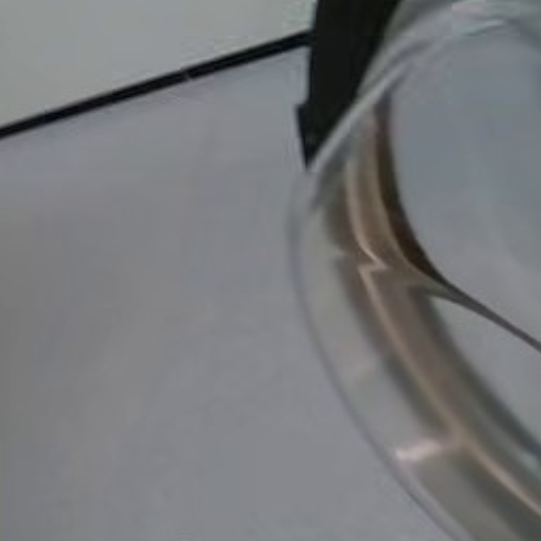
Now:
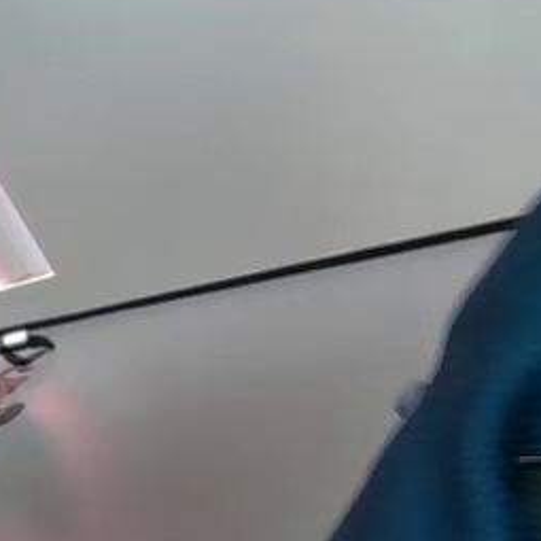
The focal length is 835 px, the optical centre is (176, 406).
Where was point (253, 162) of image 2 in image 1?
out of view
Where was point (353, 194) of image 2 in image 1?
out of view
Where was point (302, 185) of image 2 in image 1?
out of view
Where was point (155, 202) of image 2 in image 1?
out of view
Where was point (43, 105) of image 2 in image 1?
out of view
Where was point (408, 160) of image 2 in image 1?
out of view
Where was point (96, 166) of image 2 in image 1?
out of view
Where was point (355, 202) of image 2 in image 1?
out of view
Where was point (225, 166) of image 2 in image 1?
out of view
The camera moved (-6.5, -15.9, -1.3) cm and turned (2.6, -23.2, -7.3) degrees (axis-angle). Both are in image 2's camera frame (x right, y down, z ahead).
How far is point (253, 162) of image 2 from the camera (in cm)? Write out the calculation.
In image 1: out of view, so can't triangulate
Depth ≈ 198.0 cm
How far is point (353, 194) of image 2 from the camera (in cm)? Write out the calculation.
In image 1: out of view, so can't triangulate
Depth ≈ 191.4 cm
